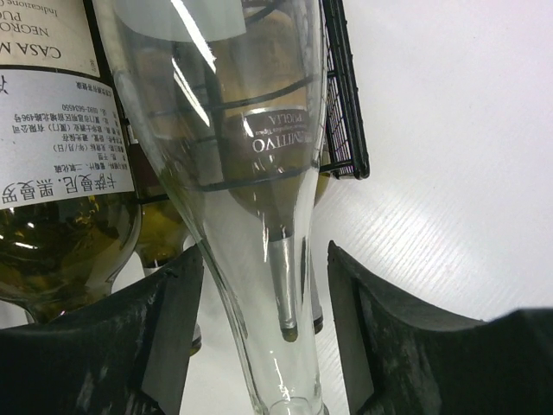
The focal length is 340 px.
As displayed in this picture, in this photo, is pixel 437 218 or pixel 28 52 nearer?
pixel 28 52

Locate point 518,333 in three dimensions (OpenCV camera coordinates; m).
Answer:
(0.028, 0.014, 0.039)

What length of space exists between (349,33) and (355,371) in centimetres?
25.8

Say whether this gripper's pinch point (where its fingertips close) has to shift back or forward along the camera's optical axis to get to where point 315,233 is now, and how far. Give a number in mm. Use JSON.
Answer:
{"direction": "forward", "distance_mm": 136}

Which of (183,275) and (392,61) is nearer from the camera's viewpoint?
(183,275)

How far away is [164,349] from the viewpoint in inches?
3.82

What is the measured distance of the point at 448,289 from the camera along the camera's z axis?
0.932 feet

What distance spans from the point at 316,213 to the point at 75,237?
19.2cm

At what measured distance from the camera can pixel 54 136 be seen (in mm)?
117

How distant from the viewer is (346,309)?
0.112 metres

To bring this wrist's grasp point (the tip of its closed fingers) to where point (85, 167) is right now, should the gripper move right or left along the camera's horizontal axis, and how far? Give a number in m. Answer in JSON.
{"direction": "left", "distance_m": 0.065}

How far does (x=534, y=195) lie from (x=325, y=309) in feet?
0.644

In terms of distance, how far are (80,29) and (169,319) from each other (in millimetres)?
114

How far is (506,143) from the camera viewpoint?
0.895 feet

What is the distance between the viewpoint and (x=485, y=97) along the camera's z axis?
271mm

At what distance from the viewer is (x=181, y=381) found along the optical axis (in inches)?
4.52

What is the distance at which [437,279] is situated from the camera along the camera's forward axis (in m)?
0.284

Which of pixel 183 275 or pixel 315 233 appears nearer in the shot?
pixel 183 275

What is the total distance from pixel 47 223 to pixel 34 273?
2.1 centimetres

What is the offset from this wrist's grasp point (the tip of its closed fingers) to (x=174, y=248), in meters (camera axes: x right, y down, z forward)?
(-0.066, 0.007, 0.083)

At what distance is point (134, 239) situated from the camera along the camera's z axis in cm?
15.0

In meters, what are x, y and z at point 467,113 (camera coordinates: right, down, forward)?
(0.153, -0.078, 0.272)

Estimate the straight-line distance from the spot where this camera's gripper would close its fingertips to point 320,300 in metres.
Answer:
0.158

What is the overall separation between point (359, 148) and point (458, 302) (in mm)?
208

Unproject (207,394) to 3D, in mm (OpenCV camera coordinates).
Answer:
(-63, 165, 300)
